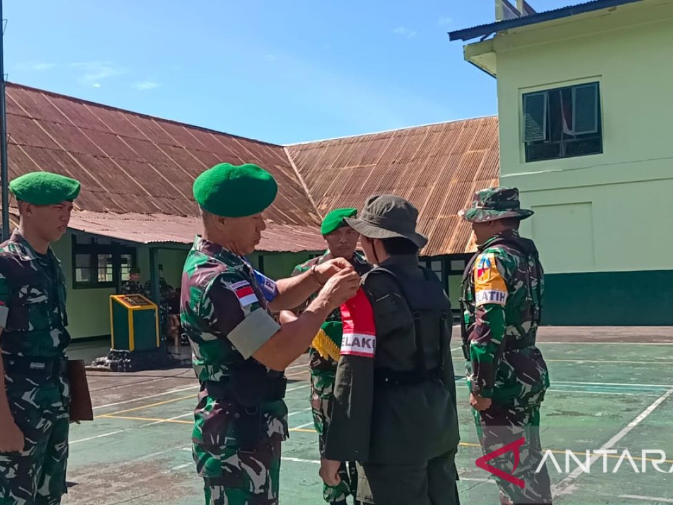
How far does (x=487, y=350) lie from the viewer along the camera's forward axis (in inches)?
132

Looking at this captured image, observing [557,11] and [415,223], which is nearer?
[415,223]

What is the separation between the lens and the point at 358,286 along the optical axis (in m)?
2.46

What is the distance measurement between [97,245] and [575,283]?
458 inches

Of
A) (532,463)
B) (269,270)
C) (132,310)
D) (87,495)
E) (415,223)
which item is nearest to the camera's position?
(415,223)

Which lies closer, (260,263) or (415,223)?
(415,223)

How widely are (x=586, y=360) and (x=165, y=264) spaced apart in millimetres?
10887

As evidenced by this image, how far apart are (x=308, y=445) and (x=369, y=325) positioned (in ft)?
12.1

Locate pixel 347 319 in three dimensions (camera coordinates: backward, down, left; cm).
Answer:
(-266, 26, -4)

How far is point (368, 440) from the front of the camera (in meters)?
2.55

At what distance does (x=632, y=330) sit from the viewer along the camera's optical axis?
51.8 feet

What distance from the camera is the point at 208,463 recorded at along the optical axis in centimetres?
242

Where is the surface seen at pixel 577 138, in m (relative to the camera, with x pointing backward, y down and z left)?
(-17.54, -2.85, -6.03)

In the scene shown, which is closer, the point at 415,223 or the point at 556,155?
the point at 415,223

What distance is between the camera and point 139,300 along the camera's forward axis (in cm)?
1268

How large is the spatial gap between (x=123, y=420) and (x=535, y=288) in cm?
534

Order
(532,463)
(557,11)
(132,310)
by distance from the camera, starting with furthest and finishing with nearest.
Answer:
(557,11) > (132,310) > (532,463)

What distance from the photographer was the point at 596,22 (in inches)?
672

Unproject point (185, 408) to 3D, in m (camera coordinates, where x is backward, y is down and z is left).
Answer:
(-8.12, 1.81, 1.75)

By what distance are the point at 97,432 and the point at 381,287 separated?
17.4 ft

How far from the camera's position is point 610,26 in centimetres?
1694

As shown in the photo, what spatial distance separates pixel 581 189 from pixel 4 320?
1644cm

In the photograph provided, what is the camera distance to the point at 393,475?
2.57 metres
